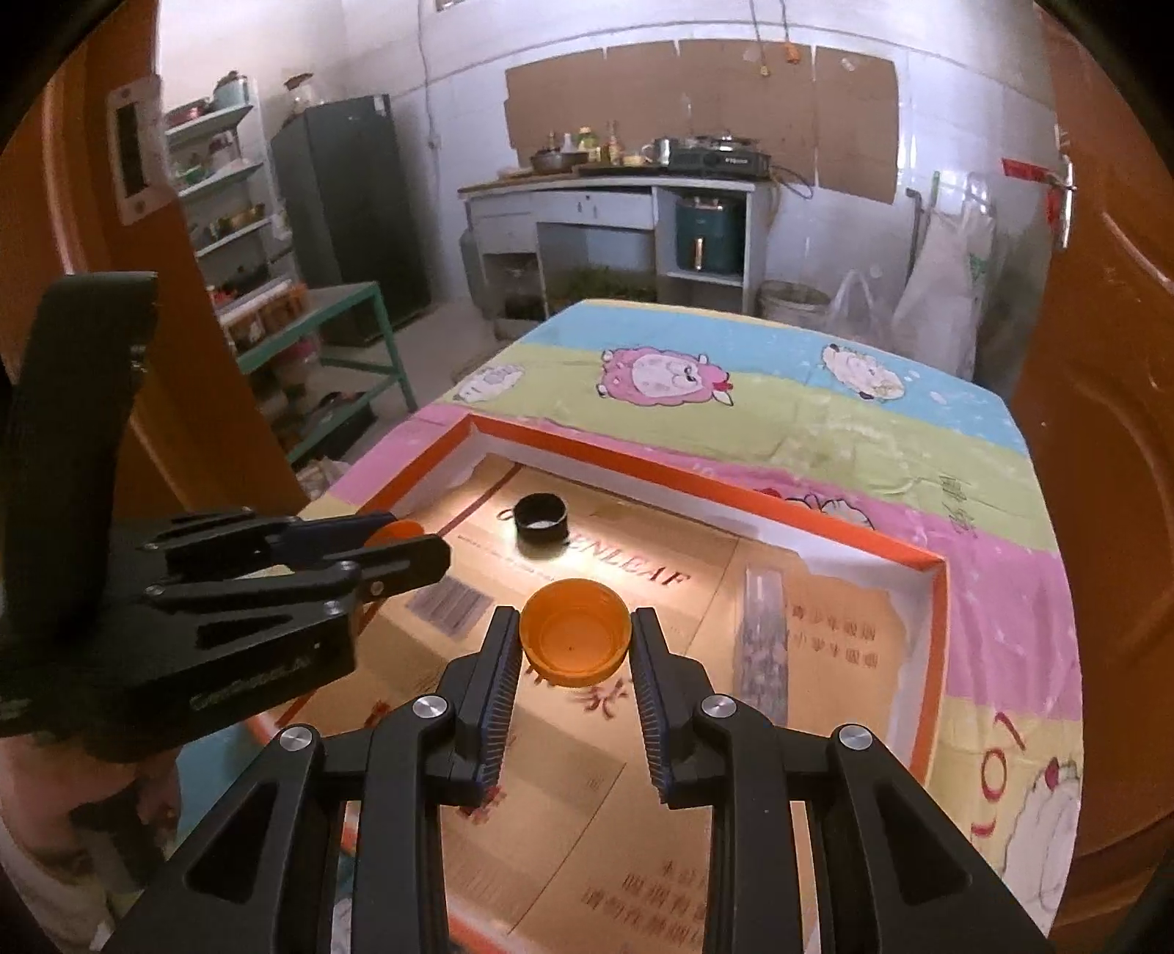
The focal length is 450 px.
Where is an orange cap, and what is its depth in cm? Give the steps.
Pixel: (577, 624)
Edges: (575, 578), (575, 687)
Size in the image = 687 - 578 = 109 px
Actual size ≈ 2.9 cm
Distance = focal length * actual size / size in the image = 450 * 2.9 / 109 = 12.0 cm
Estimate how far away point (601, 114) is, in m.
1.478
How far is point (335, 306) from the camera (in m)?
1.199
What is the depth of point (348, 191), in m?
1.769
